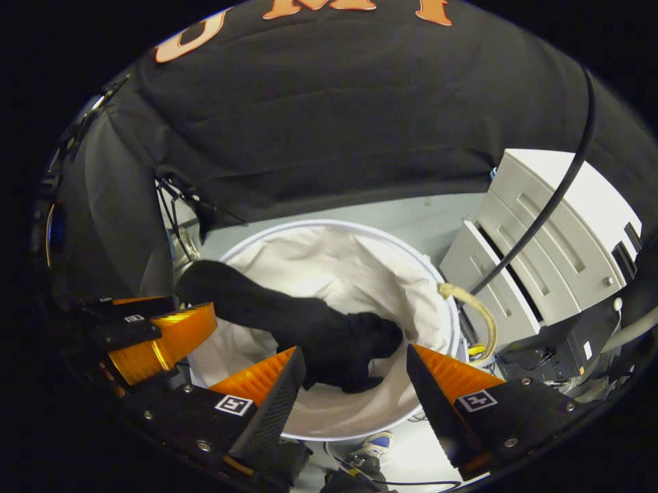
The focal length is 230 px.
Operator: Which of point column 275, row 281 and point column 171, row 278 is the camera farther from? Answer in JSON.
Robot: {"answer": "point column 171, row 278"}
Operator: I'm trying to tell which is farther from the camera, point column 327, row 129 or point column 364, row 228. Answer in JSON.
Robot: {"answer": "point column 327, row 129"}
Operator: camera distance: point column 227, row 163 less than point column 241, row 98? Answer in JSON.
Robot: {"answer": false}
